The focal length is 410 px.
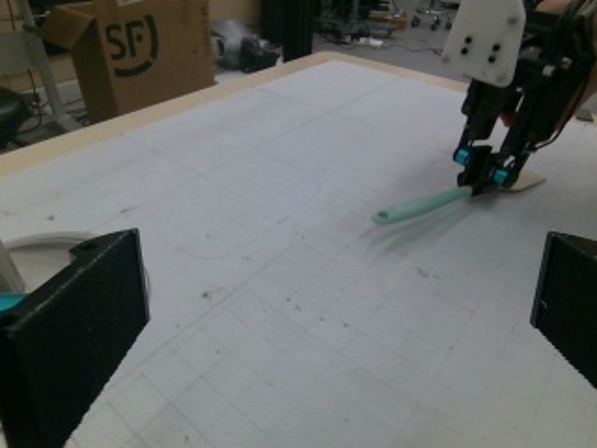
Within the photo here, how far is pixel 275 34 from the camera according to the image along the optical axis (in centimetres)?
312.1

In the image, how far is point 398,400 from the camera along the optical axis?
0.20 meters

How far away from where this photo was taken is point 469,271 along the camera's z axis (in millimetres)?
284

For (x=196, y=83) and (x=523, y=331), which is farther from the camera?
(x=196, y=83)

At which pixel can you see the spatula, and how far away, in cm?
[420,204], 31.9 cm

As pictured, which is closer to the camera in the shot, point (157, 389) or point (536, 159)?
point (157, 389)

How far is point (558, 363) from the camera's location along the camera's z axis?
0.22 metres

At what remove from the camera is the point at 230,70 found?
2.58 meters

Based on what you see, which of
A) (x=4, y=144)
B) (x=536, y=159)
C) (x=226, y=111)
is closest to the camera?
(x=536, y=159)

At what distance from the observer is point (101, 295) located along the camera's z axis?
7.4cm

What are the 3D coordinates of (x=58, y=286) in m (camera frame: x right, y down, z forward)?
(-0.039, 0.010, 0.065)

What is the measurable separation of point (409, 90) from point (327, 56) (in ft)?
0.72

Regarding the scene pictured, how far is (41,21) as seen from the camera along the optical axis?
160.4cm

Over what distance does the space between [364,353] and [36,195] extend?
0.30 meters

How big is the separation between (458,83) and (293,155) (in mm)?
399

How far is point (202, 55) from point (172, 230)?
174.3 centimetres

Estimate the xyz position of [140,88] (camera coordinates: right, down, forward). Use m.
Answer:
(-0.651, -0.559, 1.658)

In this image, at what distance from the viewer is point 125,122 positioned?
1.572ft
